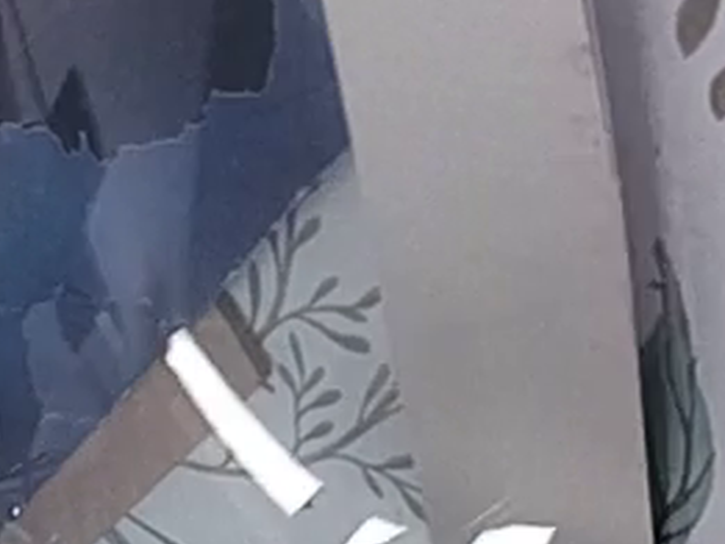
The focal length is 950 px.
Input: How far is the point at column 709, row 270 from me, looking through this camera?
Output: 7.9 centimeters
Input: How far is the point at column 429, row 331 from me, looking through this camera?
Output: 9.9 centimeters
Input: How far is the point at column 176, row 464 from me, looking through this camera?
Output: 13.9 centimeters
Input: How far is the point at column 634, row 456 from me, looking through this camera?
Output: 8.6 centimeters
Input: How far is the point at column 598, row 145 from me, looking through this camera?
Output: 8.2 centimeters
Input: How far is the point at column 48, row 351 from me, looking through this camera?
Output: 15.7 centimeters
